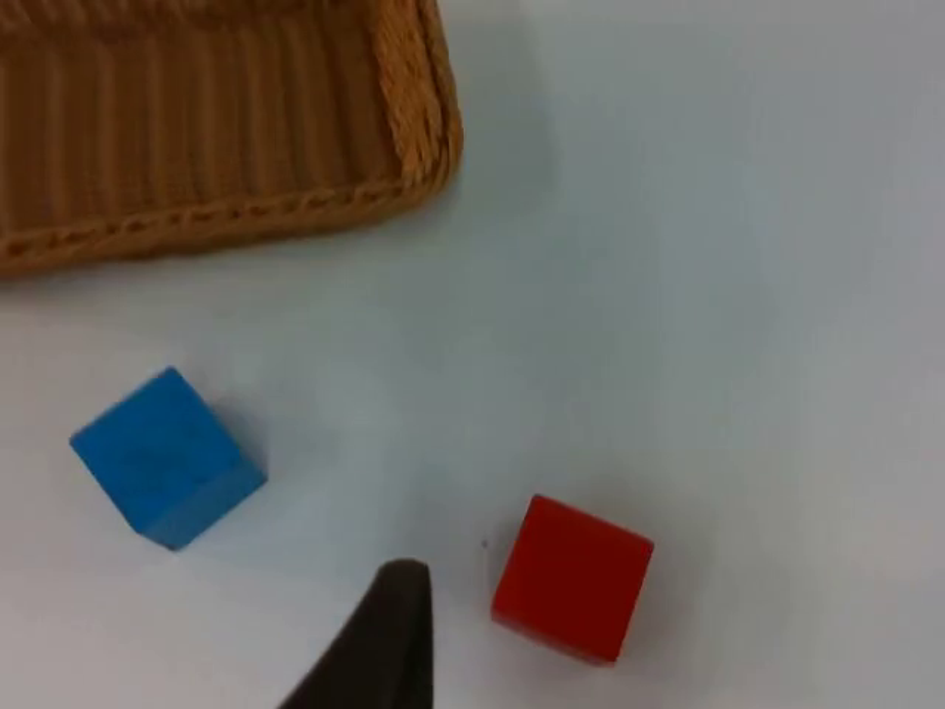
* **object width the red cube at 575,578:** 4.8 centimetres
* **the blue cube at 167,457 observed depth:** 34.8 centimetres
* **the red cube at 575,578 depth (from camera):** 32.3 centimetres
